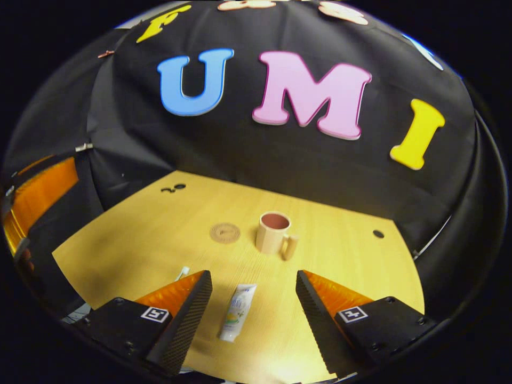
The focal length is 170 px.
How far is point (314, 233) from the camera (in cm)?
50.7
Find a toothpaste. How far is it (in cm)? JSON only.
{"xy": [237, 311], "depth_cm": 25.2}
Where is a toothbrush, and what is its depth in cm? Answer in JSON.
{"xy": [183, 273], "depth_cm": 32.6}
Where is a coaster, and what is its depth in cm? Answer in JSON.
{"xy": [225, 232], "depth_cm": 47.9}
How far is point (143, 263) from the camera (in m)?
0.33
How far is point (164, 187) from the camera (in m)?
0.69
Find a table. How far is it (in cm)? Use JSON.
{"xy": [338, 266], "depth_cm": 37.7}
